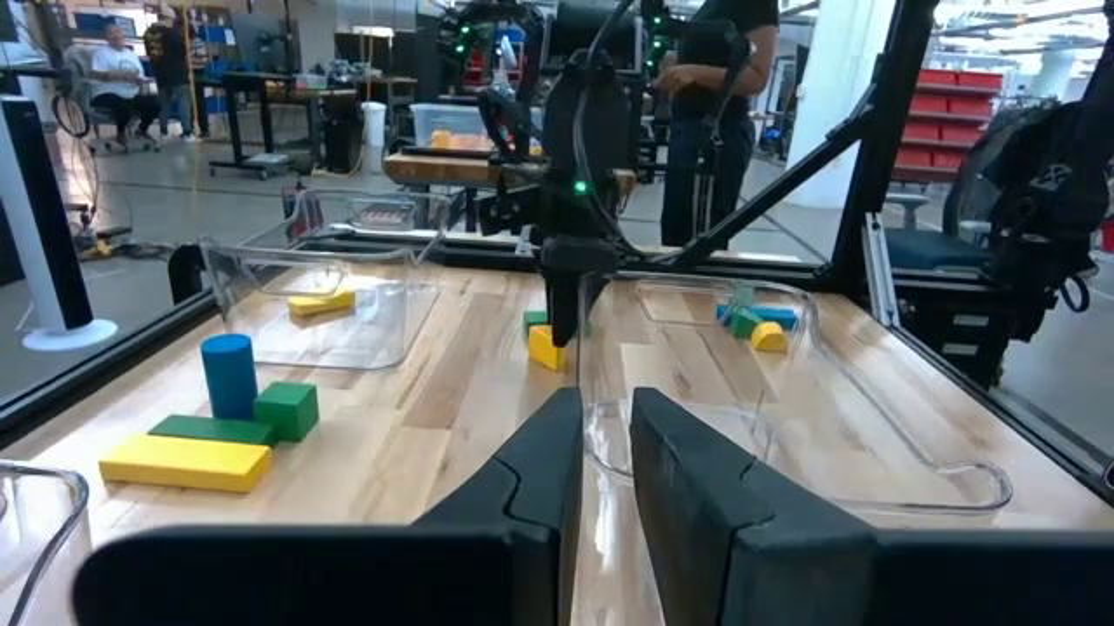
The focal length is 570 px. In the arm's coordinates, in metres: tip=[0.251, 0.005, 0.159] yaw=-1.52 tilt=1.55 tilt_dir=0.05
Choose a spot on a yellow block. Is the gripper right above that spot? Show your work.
Yellow block: pixel (199, 463)
Spot straight below the gripper: below the image
Offset right in the image ≈ -0.217 m
Offset up in the image ≈ 0.180 m
Image right, in the arm's axes = (cos(yaw), sin(yaw)) = (cos(-1.52), sin(-1.52)) = (0.051, -0.999)
Image up, in the arm's axes = (-sin(yaw), cos(yaw)) = (0.999, 0.051)
Move = offset right · image right + offset up · image up = -0.217 · (0.051, -0.999) + 0.180 · (0.999, 0.051) = (0.169, 0.226) m
Target = tip + move = (0.251, 0.005) + (0.169, 0.226) = (0.420, 0.231) m
Length of the move = √(0.169² + 0.226²) = 0.282 m
Lined up (within 0.02 m)? 0.282 ≥ 0.02, so no
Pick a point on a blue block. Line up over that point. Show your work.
Blue block: pixel (227, 348)
Spot straight below the gripper: below the image
Offset right in the image ≈ -0.225 m
Offset up in the image ≈ 0.239 m
Image right, in the arm's axes = (cos(yaw), sin(yaw)) = (cos(-1.52), sin(-1.52)) = (0.051, -0.999)
Image up, in the arm's axes = (-sin(yaw), cos(yaw)) = (0.999, 0.051)
Move = offset right · image right + offset up · image up = -0.225 · (0.051, -0.999) + 0.239 · (0.999, 0.051) = (0.227, 0.237) m
Target = tip + move = (0.251, 0.005) + (0.227, 0.237) = (0.478, 0.242) m
Length of the move = √(0.227² + 0.237²) = 0.328 m
Lined up to begin with (within 0.02 m)? 0.328 ≥ 0.02, so no
